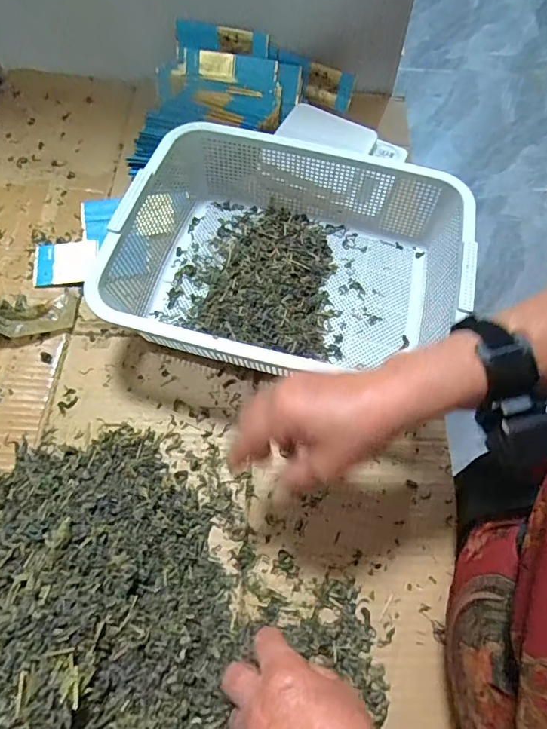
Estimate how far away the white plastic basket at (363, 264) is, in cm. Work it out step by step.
Edges: (109, 222), (473, 299)
Real size ≈ 40.1 cm
Size in pixels = √((473 - 109)² + (299 - 222)²) = 372 px
Focal length ≈ 470 px
Depth = focal length · real size / size in pixels = 470 · 40.1 / 372 = 50.7 cm
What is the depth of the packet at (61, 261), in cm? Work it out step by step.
Edges: (33, 263), (96, 256)
Real size ≈ 7.3 cm
Size in pixels = √((96 - 33)² + (263 - 256)²) = 63 px
Depth = focal length · real size / size in pixels = 470 · 7.3 / 63 = 54.5 cm
